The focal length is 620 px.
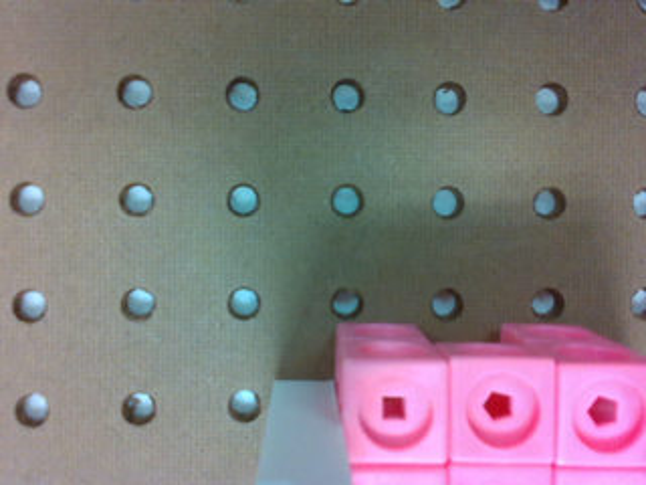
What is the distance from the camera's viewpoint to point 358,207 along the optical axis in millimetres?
154

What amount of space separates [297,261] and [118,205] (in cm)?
4.5

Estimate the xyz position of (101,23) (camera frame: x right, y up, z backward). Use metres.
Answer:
(-0.052, 0.051, -0.147)

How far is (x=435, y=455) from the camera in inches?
4.29

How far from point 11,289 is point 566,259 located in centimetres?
13.6

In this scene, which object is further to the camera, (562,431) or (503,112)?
(503,112)

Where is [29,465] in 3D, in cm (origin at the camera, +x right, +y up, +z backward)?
(-7.1, -5.4, -15.1)

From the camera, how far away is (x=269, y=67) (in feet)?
0.490

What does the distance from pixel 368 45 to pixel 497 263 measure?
0.062 meters

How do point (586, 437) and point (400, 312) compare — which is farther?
point (400, 312)

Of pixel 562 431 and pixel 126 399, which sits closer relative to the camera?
pixel 562 431

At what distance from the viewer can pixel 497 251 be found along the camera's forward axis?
0.510 feet

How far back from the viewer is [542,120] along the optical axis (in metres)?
0.155

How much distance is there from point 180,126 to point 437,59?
6.4 cm

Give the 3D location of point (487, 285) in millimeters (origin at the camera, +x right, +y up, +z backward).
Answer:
(41, -11, -156)

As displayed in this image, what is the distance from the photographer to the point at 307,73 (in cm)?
15.0

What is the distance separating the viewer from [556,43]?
0.505 ft

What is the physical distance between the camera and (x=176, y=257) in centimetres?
15.0

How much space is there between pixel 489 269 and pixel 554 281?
17 mm

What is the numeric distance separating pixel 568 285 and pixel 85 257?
0.390 ft

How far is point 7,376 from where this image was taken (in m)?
0.150
